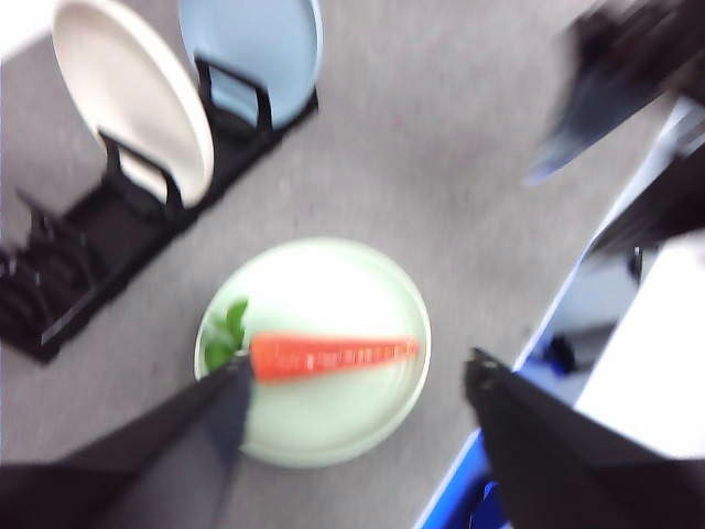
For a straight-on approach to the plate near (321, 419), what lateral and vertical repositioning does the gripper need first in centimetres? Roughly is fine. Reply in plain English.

Just 3 cm to the left and 19 cm down.

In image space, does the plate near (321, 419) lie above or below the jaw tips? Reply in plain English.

In the image, the plate near (321, 419) is below the jaw tips.

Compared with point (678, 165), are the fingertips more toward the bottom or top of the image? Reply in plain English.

The fingertips are nearer the bottom of the image than point (678, 165).

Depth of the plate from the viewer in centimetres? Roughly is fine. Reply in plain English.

It's about 41 cm away.

